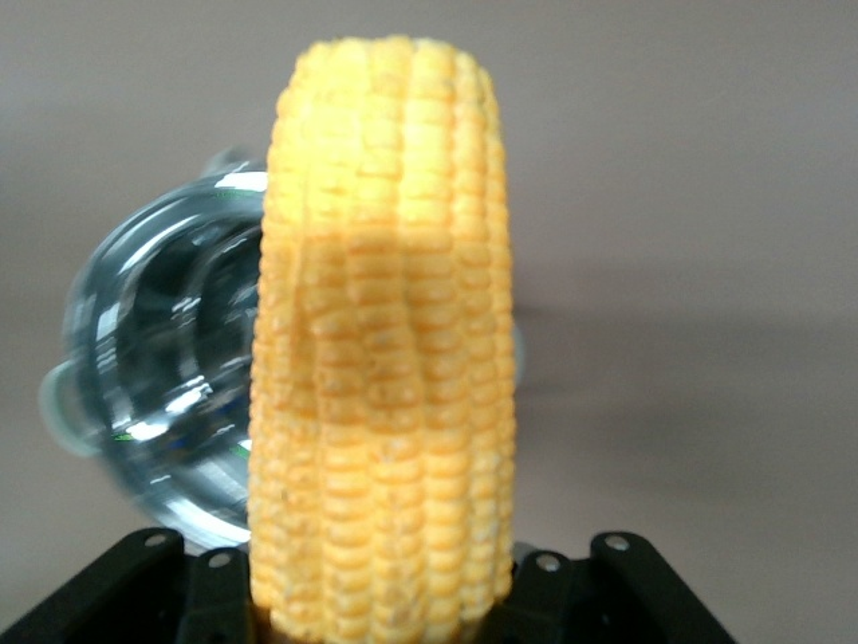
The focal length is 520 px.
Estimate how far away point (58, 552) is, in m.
0.541
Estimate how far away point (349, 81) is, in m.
0.097
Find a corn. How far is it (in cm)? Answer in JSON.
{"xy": [380, 506], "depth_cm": 9.4}
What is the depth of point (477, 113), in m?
0.100
